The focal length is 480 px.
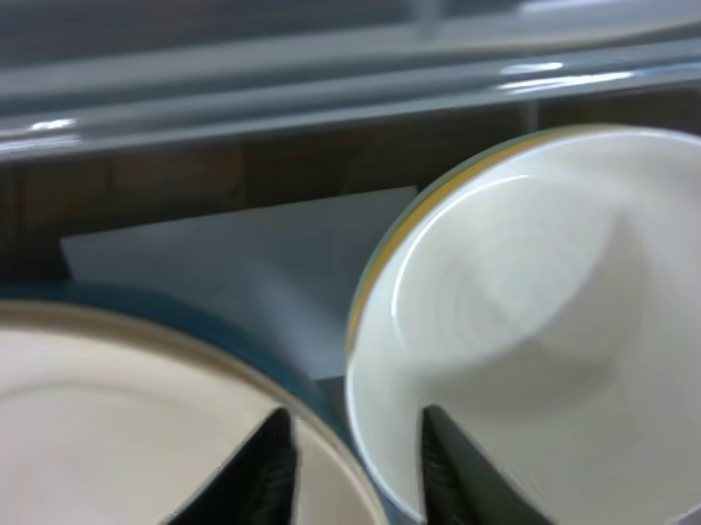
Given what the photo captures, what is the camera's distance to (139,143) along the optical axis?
0.157 metres

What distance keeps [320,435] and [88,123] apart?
0.122 metres

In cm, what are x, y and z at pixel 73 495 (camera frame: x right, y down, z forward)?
(-9.8, 8.3, 16.9)

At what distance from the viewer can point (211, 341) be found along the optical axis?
4.72 inches

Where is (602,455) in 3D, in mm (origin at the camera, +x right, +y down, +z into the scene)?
(79, 61, 145)

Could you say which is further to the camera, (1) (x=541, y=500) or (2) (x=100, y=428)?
(2) (x=100, y=428)

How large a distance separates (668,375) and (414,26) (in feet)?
0.448

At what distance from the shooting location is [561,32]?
0.153m

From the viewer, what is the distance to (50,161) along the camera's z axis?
15.7cm

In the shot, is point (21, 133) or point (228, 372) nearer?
point (228, 372)

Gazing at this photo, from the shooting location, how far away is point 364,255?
6.78 inches

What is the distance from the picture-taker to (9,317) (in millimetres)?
102

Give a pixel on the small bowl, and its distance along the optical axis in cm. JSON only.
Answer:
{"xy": [580, 292], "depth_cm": 15.5}

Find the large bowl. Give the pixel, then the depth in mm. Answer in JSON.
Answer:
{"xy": [67, 423], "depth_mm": 159}

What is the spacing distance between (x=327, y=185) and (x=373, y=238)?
25mm

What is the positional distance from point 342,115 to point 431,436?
0.112m

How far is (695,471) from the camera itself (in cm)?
13.1

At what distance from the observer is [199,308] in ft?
0.573
